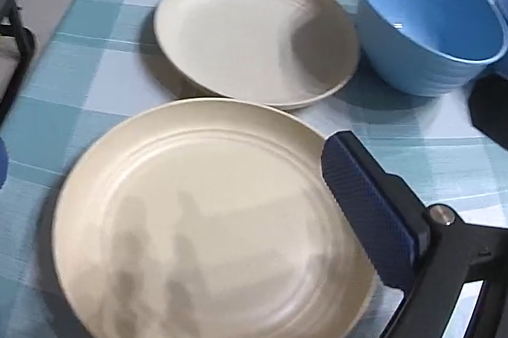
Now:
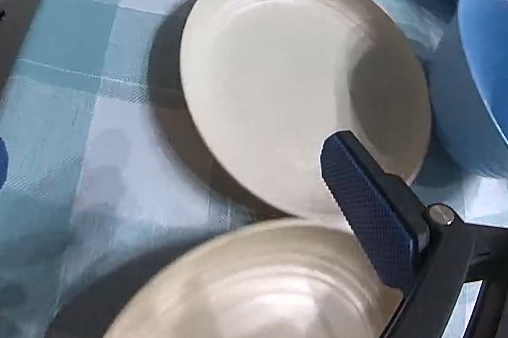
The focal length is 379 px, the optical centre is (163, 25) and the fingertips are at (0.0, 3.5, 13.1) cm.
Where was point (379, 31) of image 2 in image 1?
[319, 7]
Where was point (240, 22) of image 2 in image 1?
[202, 6]
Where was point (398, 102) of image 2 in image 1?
[331, 49]
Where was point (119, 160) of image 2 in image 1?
[116, 83]
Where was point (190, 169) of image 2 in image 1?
[165, 87]
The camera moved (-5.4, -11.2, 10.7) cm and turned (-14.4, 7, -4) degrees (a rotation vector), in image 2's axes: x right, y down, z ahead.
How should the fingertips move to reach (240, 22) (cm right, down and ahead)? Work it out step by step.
Same point in image 1: (202, 6)
Lens distortion: small
Corrected for the turn = (202, 6) rotated by (14.4, -7, 4) degrees = (161, -91)
Parallax in y = -91 - 22 = -113 px
Pixels from centre = -91 - 25 = -116 px
Depth = (focal length * move down - pixels from centre * move ahead) / parallax = (379 * (-11.2) - (-116) * 10.7) / (-113) = (-4244.8 - (-1241.2)) / (-113) = -3003.6 / (-113) = 26.6 cm
Right of the camera = (x - centre x) * depth / focal length = (240 - 163) * 26.6 / 379 = 5.4 cm
Down from the camera = (y - centre y) * depth / focal length = (22 - 25) * 26.6 / 379 = -0.2 cm
Offset = (right, down, depth) - fingertips = (5.4, -0.2, 26.6) - (0.0, 3.5, 13.1) = (5.4, -3.7, 13.5) cm
Between the fingers? no
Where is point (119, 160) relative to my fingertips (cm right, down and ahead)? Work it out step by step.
Same point in image 1: (116, 83)
Lens distortion: small
Corrected for the turn = (116, 83) rotated by (14.4, -7, 4) degrees = (68, -18)
Parallax in y = -18 - 160 = -178 px
Pixels from centre = -18 - 25 = -43 px
Depth = (focal length * move down - pixels from centre * move ahead) / parallax = (379 * (-11.2) - (-43) * 10.7) / (-178) = (-4244.8 - (-460.1)) / (-178) = -3784.7 / (-178) = 21.3 cm
Right of the camera ≈ -2.6 cm
Down from the camera ≈ 7.9 cm
Offset = (right, down, depth) - fingertips = (-2.6, 7.9, 21.3) - (0.0, 3.5, 13.1) = (-2.6, 4.4, 8.2) cm
Between the fingers? no
